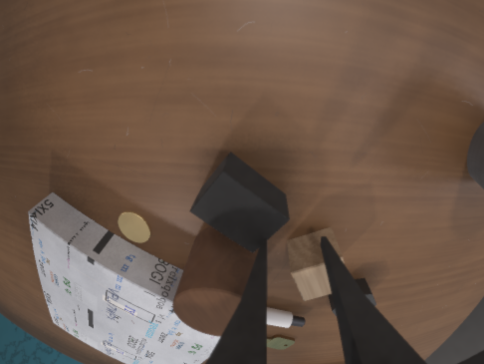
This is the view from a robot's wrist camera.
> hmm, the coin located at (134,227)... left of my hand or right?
left
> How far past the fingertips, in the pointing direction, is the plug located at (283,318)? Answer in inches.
0.7 inches
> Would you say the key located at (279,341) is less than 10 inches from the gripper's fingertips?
yes
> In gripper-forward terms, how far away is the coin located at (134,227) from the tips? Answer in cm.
2.4 centimeters
